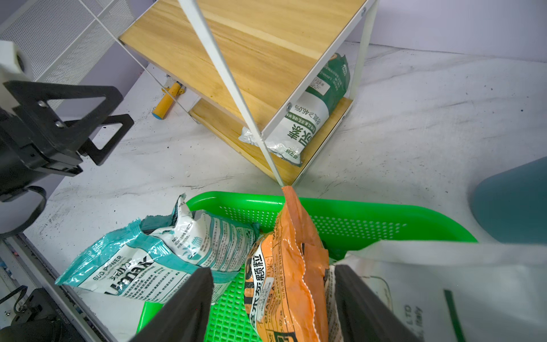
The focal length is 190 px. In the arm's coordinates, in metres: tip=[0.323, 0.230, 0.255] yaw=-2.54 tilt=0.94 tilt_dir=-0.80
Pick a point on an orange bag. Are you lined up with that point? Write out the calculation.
Orange bag: at (290, 266)
Where the gripper would land if lowered straight down: (292, 273)
Error right in the image ≈ -0.001 m
Error up in the image ≈ 0.006 m
Image right, in the arm's axes = (cos(yaw), sin(yaw)) = (cos(-2.54), sin(-2.54)) = (-0.824, -0.566)
Image up, in the arm's axes = (-sin(yaw), cos(yaw)) = (0.566, -0.824)
Move = error right × image right + error up × image up = -0.001 × (-0.824, -0.566) + 0.006 × (0.566, -0.824) = (0.004, -0.004) m
Goal = tip + move = (0.323, 0.230) + (0.004, -0.004) = (0.327, 0.226) m
Distance to move = √(0.004² + (-0.004)²) = 0.006 m
Lined up (within 0.02 m)? 0.006 < 0.02, so yes
